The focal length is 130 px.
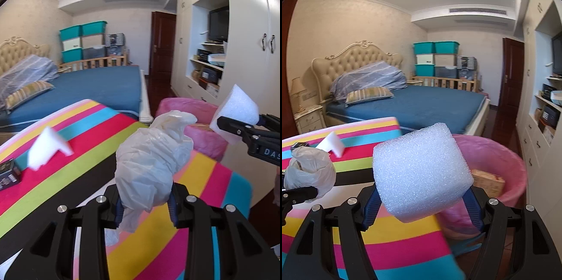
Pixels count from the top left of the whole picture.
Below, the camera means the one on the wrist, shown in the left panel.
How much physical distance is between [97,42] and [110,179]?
334.4 cm

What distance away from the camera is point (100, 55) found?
259.4 cm

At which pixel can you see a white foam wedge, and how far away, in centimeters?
(46,148), 20.6 centimeters

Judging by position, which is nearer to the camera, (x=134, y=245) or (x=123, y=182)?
(x=123, y=182)

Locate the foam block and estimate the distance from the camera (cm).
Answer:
(236, 110), 13.5 cm

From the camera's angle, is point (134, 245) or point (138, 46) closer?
point (134, 245)

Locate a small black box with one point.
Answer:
[5,174]

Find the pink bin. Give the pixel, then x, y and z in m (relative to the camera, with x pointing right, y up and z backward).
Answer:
[203, 142], at (0.144, -0.005, -0.280)

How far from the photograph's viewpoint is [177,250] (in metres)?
0.12

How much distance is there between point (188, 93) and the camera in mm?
1783

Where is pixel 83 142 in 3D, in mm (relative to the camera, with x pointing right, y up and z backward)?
(-126, -7, -277)

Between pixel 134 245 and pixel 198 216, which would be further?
pixel 134 245

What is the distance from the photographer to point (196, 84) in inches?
58.81

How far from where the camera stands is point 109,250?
120mm

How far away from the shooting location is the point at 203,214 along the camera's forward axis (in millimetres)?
58

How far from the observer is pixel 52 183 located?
0.629 ft

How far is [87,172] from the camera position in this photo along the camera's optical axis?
0.22 metres

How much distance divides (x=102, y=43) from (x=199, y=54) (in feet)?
7.24

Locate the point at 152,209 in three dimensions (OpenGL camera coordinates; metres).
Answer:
(0.017, -0.099, -0.169)

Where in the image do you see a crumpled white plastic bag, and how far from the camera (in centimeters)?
(151, 163), 8.3 centimeters

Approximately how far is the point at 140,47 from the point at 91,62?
1542mm

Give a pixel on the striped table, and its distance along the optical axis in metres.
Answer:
(61,189), 0.183 metres

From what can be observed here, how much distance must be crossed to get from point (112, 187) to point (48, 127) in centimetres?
22.1
